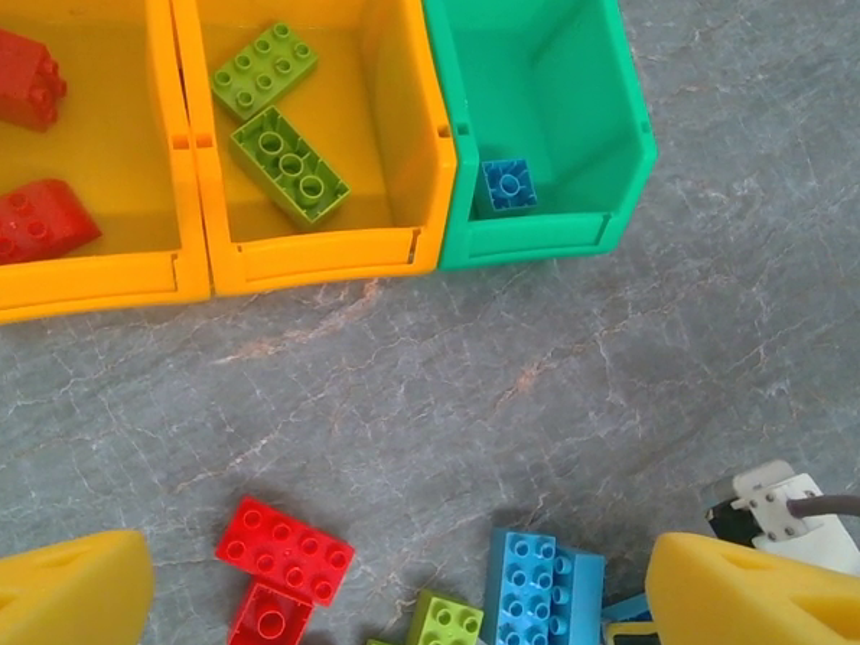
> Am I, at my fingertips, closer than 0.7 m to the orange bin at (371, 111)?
yes
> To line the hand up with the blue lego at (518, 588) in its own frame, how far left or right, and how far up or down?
right by 0.066 m, down by 0.182 m
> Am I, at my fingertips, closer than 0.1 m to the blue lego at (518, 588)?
no
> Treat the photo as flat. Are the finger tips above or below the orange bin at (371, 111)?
below
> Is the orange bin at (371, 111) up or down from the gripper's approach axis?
up
